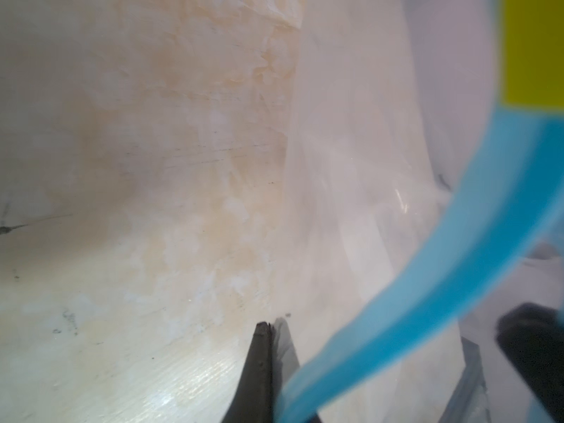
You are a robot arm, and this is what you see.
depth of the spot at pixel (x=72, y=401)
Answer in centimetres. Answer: ~13.2 centimetres
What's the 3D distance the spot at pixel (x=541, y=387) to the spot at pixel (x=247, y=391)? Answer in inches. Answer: ~3.7 inches
